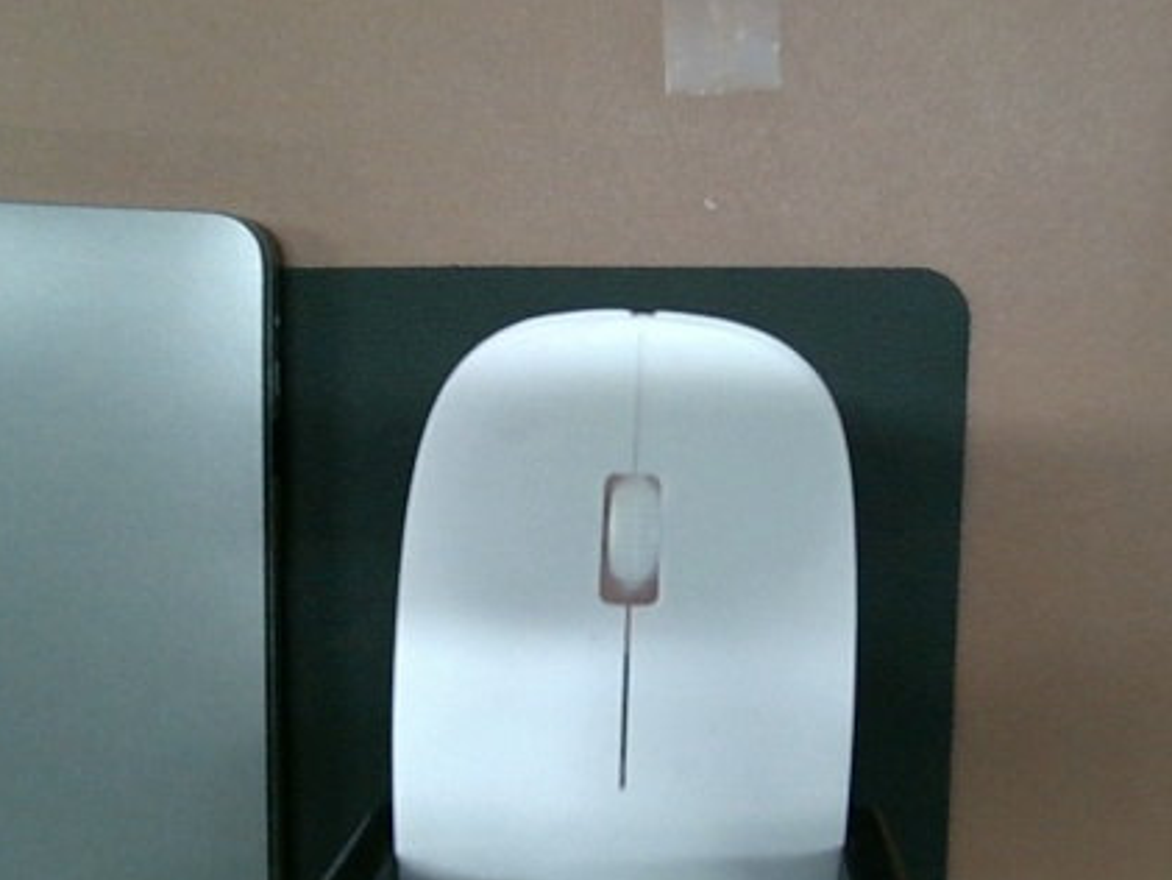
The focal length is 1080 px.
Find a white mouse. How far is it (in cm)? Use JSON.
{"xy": [622, 692], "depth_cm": 14.2}
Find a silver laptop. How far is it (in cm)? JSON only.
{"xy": [29, 385], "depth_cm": 22.4}
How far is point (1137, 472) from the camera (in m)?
0.228
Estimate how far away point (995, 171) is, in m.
0.221
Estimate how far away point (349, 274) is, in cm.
22.8
